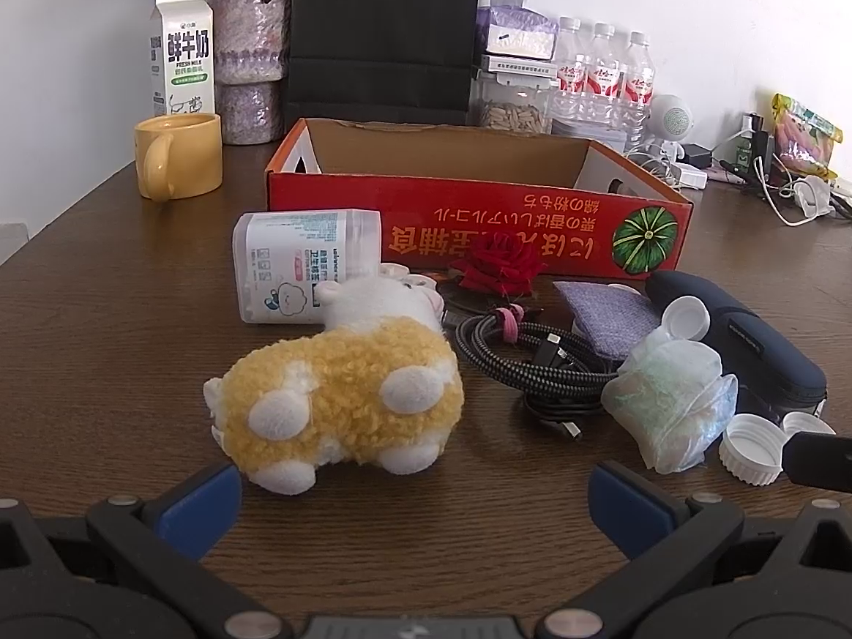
Report x, y, z in centimetres for the yellow mug, relative to the camera, with axes x right, y down, z forward.
(-23.6, -17.6, 48.9)
